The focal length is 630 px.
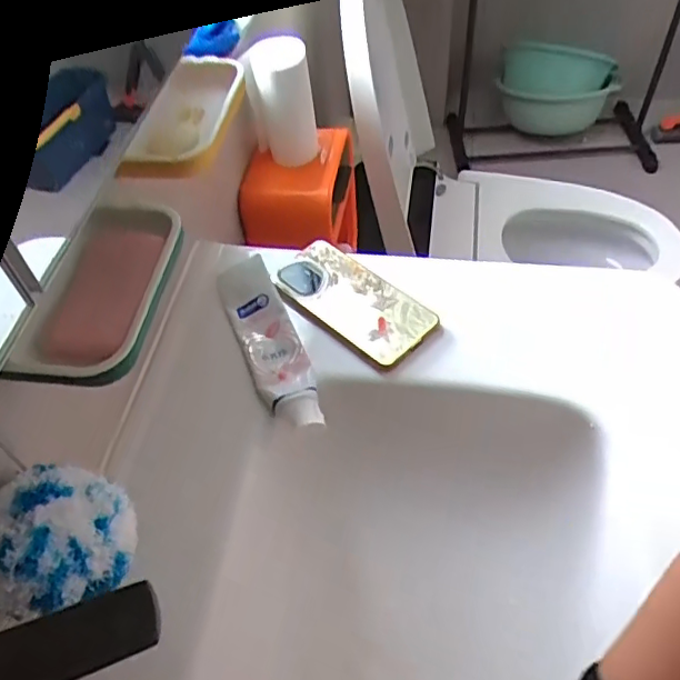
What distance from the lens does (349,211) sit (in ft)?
3.058

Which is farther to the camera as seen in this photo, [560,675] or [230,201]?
[230,201]

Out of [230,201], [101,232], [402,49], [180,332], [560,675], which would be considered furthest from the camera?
[402,49]

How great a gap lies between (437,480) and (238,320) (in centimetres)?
23.0

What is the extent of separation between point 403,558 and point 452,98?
1.656m

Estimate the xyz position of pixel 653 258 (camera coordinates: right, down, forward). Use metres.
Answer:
(0.653, -0.170, 1.305)

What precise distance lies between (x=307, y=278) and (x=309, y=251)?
3.1cm

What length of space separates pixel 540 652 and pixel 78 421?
431 mm

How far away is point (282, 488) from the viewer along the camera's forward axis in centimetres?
53.3

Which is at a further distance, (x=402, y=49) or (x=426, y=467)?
(x=402, y=49)

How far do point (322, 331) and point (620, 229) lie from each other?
93.3 centimetres

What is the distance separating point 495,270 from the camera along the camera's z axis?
24.73 inches

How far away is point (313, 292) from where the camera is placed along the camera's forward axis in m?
0.607

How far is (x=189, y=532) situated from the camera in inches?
20.70

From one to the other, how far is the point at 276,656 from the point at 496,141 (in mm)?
1914

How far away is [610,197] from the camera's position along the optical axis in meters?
1.216

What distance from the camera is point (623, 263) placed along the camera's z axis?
135.1 cm

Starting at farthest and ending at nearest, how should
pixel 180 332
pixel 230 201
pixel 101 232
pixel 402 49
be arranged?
pixel 402 49, pixel 230 201, pixel 180 332, pixel 101 232

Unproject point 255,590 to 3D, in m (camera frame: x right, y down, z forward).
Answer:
(-0.071, 0.208, 0.521)

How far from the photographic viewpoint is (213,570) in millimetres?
522

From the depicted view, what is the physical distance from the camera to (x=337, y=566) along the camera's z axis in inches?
20.74

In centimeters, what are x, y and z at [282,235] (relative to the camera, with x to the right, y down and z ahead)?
(-7.2, -13.3, 79.4)

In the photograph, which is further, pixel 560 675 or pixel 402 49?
pixel 402 49
